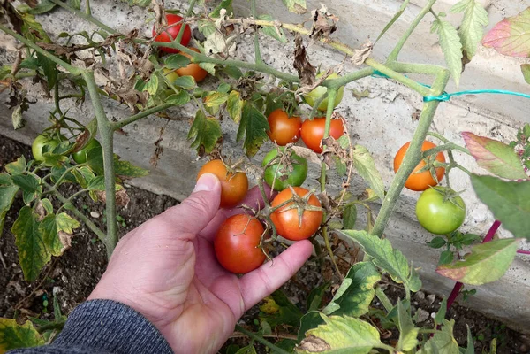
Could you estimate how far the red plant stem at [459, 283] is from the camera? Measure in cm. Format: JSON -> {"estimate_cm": 67.9}
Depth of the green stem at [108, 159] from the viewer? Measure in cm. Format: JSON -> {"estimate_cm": 57.9}
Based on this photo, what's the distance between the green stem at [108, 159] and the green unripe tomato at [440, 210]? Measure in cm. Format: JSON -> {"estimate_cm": 28.9}
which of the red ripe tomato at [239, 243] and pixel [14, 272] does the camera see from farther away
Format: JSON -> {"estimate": "pixel [14, 272]"}
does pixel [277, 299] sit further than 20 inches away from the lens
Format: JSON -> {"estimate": true}
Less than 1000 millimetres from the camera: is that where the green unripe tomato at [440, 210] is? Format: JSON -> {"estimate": true}
